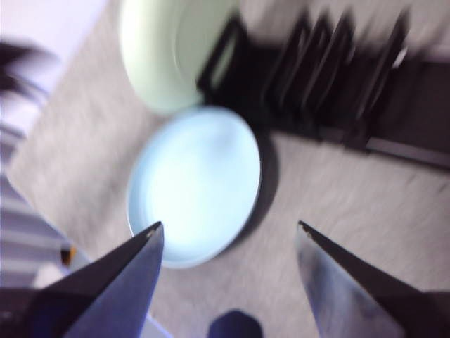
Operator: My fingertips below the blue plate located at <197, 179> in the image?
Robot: Yes.
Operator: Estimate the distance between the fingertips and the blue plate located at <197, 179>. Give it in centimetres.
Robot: 29.1 cm, roughly.
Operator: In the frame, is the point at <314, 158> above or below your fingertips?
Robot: The point at <314, 158> appears above the fingertips in the frame.
